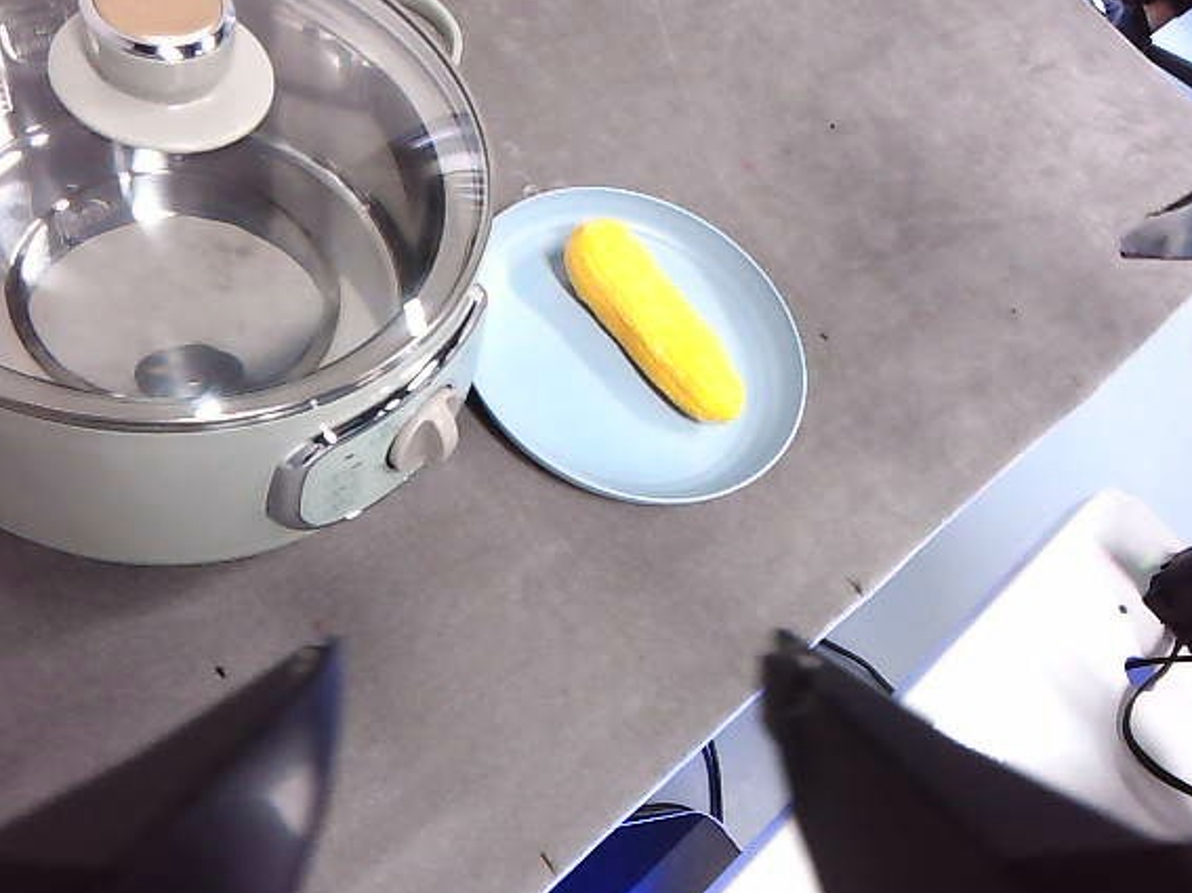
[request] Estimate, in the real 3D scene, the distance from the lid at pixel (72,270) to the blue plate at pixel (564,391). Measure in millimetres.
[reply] 238 millimetres
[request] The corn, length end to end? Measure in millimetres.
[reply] 133 millimetres
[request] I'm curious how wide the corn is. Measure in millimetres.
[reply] 44 millimetres
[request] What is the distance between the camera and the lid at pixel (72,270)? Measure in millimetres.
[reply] 428 millimetres
